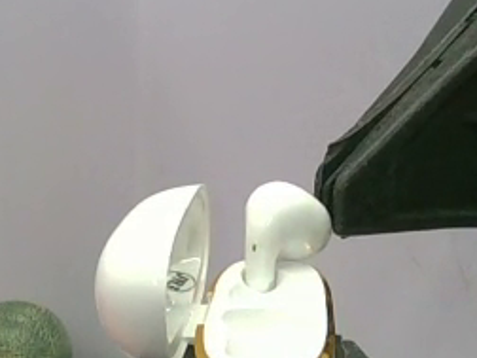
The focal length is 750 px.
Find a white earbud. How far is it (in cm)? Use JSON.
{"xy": [290, 228], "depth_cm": 14.5}
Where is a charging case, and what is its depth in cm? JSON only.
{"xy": [264, 345], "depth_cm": 11.9}
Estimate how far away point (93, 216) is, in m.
0.836
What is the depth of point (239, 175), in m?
0.764
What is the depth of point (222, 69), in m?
0.732
